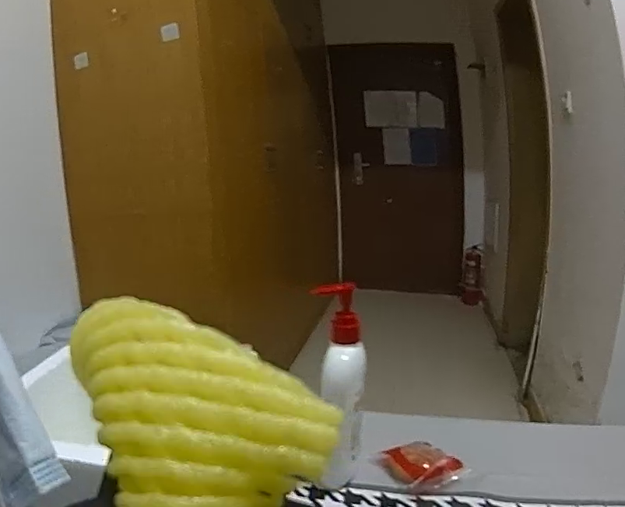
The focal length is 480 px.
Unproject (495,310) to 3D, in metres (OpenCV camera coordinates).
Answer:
(1.269, 0.333, 3.095)

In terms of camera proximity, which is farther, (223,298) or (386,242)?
(386,242)

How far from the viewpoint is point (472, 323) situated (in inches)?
127.43

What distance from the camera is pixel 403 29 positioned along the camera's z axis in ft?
11.766

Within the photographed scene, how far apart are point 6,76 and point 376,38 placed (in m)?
3.060

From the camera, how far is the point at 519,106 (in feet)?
8.180

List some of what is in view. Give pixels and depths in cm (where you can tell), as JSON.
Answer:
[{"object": "red packet", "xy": [423, 464], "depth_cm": 43.5}, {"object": "yellow foam fruit net", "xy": [196, 473]}]

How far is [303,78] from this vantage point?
9.355 feet

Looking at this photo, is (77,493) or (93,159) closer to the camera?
(77,493)

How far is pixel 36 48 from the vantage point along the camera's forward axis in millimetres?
1402

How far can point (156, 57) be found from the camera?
1.426 metres

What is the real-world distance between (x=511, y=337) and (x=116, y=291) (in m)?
2.302

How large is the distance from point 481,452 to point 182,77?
4.453ft

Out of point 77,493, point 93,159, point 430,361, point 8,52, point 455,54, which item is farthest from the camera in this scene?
point 455,54

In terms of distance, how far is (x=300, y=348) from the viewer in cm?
275.8

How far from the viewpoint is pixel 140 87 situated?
1.455 metres

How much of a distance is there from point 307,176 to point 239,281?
4.301 ft

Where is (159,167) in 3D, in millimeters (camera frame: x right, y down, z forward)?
(-489, -294, 1500)
